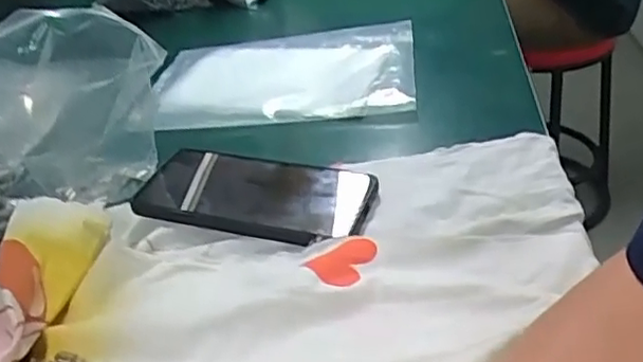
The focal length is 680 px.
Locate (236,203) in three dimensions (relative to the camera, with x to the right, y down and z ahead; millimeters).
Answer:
(-58, 15, 463)

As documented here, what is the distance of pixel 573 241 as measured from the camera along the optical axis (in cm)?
41.2

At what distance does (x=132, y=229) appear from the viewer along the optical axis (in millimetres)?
474

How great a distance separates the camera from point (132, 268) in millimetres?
429

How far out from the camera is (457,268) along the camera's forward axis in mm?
396

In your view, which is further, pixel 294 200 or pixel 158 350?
pixel 294 200

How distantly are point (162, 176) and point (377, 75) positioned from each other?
0.703 ft

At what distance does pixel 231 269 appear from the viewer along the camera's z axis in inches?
16.70

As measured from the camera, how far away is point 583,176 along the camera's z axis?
5.100 feet

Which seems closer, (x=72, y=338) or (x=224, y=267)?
(x=72, y=338)

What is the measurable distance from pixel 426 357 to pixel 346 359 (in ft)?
0.14

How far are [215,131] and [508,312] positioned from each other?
12.73 inches

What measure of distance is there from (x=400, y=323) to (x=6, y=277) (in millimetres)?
223

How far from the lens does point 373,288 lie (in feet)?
1.27

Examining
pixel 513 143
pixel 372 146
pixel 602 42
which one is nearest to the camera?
pixel 513 143

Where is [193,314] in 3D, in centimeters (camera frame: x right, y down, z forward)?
(-7.3, 7.6, 38.5)

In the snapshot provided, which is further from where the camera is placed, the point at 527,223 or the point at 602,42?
the point at 602,42

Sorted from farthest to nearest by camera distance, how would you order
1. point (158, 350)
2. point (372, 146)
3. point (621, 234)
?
point (621, 234) > point (372, 146) > point (158, 350)

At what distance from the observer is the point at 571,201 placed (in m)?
0.44

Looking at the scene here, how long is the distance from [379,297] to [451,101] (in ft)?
0.87

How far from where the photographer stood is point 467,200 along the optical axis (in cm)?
45.6

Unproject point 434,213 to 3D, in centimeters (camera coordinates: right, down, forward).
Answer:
(7.4, 2.1, 44.9)

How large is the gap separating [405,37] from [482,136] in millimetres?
197
